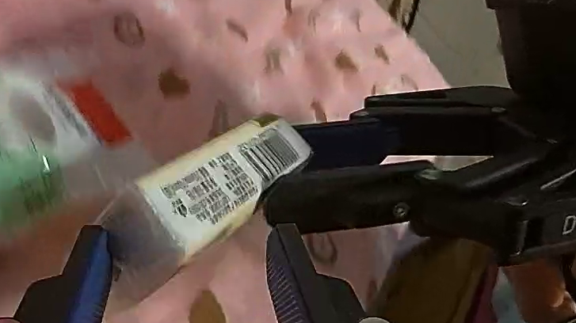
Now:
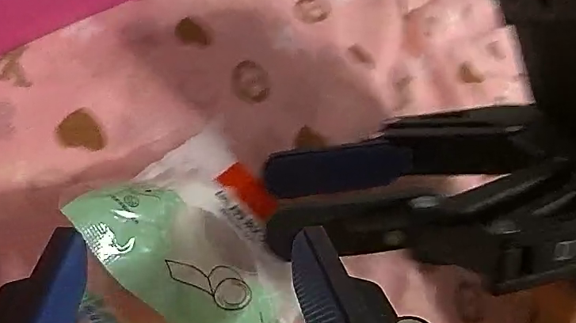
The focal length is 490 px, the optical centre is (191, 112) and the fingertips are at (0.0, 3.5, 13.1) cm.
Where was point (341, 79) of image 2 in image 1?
[212, 41]
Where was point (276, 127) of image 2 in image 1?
[145, 64]
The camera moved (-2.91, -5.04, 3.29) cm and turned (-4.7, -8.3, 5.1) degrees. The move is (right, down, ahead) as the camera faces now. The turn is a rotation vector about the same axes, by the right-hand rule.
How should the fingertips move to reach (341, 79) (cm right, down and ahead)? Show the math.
Same point in image 1: (212, 41)
Lens distortion: small
Without the rotation = (212, 41) rotated by (4.7, 8.3, -5.1) degrees = (276, -7)
Disparity in y = -7 - 79 = -86 px
Pixels from centre = -7 - 112 = -119 px
Depth = (focal length * move down - pixels from centre * move ahead) / disparity = (490 * (-5.04) - (-119) * 3.29) / (-86) = (-2469.6 - (-391.51)) / (-86) = -2078.09 / (-86) = 24.2 cm
Right of the camera ≈ 7.6 cm
Down from the camera ≈ -1.7 cm
From the fingertips = (right, down, depth) - fingertips = (7.6, -1.7, 24.2) - (0.0, 3.5, 13.1) = (7.6, -5.2, 11.1) cm
Is that point where the fingertips would close? no
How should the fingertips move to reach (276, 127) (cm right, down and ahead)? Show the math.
Same point in image 1: (145, 64)
Lens distortion: small
Without the rotation = (145, 64) rotated by (4.7, 8.3, -5.1) degrees = (210, 24)
Disparity in y = 24 - 127 = -103 px
Pixels from centre = 24 - 112 = -88 px
Depth = (focal length * move down - pixels from centre * move ahead) / disparity = (490 * (-5.04) - (-88) * 3.29) / (-103) = (-2469.6 - (-289.52)) / (-103) = -2180.08 / (-103) = 21.2 cm
Right of the camera = (x - centre x) * depth / focal length = (276 - 191) * 21.2 / 490 = 3.7 cm
Down from the camera = (y - centre y) * depth / focal length = (127 - 112) * 21.2 / 490 = 0.6 cm
From the fingertips = (right, down, depth) - fingertips = (3.7, 0.6, 21.2) - (0.0, 3.5, 13.1) = (3.7, -2.9, 8.1) cm
Is that point where the fingertips would close? no
